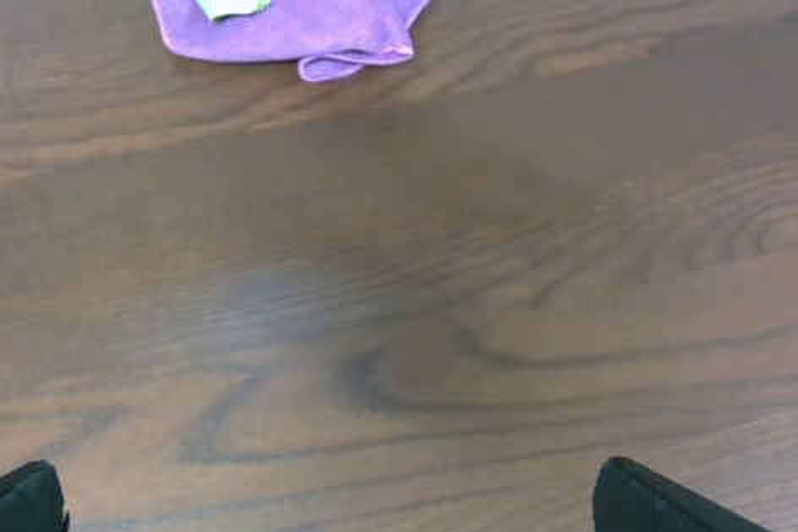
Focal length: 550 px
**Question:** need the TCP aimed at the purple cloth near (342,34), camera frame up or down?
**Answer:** Up.

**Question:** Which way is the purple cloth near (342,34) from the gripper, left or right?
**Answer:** Right.

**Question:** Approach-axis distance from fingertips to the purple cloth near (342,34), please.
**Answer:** Approximately 354 mm.

